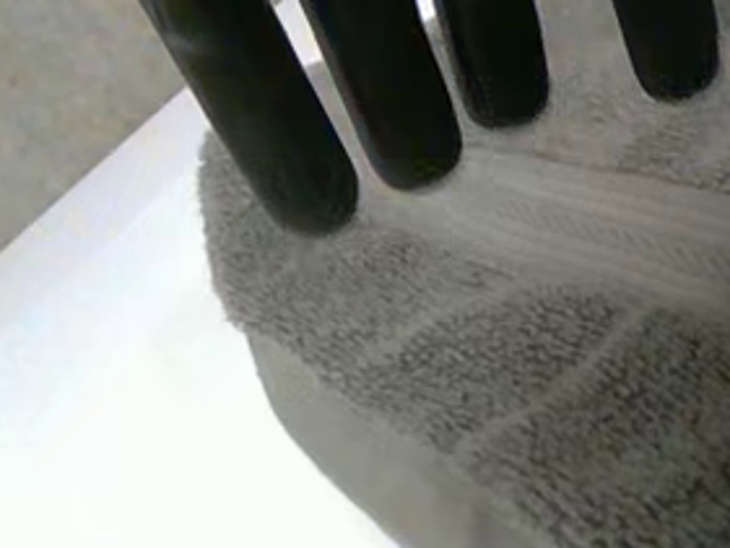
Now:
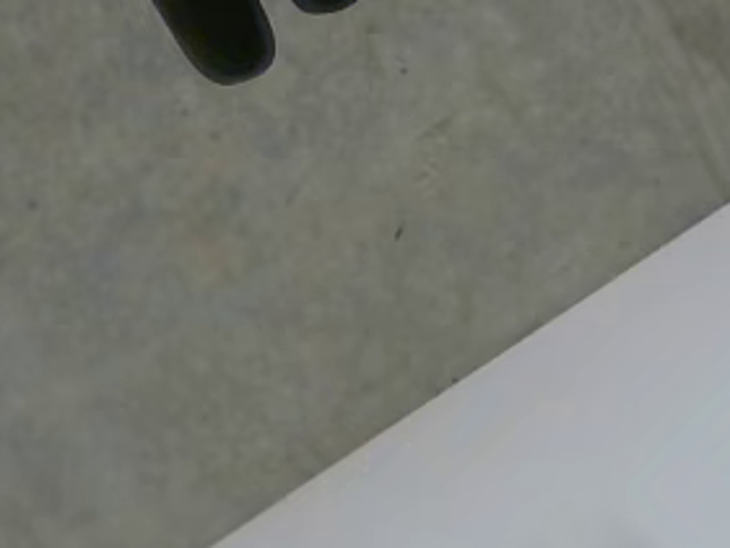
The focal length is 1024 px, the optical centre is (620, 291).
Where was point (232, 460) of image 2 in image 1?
[52, 120]
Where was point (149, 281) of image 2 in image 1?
out of view
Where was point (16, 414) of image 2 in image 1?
out of view
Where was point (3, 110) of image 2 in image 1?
out of view
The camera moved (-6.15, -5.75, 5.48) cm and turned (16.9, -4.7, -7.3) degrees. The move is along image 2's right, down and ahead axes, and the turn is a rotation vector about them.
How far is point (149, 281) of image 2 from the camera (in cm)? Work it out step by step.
Same point in image 1: out of view, so can't triangulate
Depth ≈ 57.8 cm
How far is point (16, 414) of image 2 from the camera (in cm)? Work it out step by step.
Same point in image 1: out of view, so can't triangulate
Depth ≈ 56.5 cm
